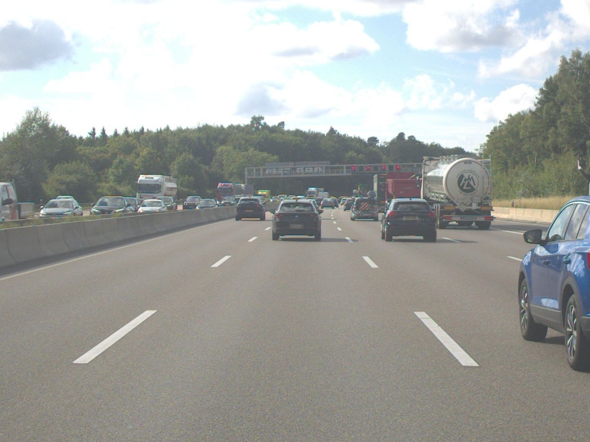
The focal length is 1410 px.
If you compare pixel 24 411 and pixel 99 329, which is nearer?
pixel 24 411

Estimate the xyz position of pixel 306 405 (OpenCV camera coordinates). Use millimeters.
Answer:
(84, 1338, 10296)

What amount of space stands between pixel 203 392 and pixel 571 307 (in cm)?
388

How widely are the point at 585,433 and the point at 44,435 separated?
3.45m

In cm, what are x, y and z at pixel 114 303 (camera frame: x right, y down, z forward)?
(-251, 114, 1972)

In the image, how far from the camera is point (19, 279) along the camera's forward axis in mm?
25064

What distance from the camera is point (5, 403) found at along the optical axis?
10292mm

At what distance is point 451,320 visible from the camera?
17224 millimetres

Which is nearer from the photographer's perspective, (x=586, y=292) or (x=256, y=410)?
(x=256, y=410)

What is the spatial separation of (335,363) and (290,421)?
3.35 m

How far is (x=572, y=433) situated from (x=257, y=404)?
2.45 meters

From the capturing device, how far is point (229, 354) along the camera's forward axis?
44.3 feet

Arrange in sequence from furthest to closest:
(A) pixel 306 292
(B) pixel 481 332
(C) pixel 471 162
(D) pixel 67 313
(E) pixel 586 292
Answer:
(C) pixel 471 162 → (A) pixel 306 292 → (D) pixel 67 313 → (B) pixel 481 332 → (E) pixel 586 292

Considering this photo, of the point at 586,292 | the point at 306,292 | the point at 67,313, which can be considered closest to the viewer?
the point at 586,292

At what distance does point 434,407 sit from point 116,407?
2.29 metres

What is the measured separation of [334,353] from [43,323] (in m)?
4.54

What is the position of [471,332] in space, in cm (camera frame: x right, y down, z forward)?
(196, 123, 1567)

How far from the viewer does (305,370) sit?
12.3 meters

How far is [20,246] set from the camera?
30788mm

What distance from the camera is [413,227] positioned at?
156 feet

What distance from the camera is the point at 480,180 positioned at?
6650 cm

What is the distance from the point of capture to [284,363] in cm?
1280

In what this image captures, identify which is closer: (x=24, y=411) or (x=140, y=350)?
(x=24, y=411)
